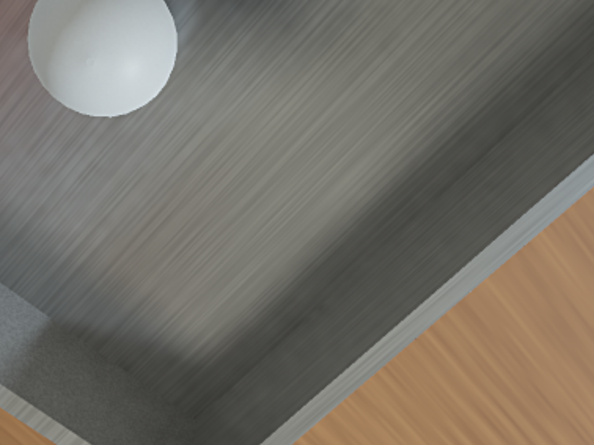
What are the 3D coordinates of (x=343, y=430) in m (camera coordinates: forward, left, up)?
(0.317, -0.017, -0.077)

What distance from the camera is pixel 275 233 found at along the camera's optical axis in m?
0.278

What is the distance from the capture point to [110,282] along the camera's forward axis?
283 millimetres

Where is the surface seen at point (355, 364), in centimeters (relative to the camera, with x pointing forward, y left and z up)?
(24.8, -1.7, -4.1)

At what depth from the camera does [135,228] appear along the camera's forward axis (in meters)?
0.275

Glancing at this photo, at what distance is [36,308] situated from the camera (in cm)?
28.6

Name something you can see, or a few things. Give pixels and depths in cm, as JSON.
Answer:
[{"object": "tray", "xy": [275, 140], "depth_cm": 26.4}, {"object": "ball", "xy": [102, 41], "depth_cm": 20.9}]

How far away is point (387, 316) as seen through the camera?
0.250 m

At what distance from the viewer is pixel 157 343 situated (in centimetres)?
29.5

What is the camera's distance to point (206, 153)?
265 mm

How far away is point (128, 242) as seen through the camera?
0.277 metres
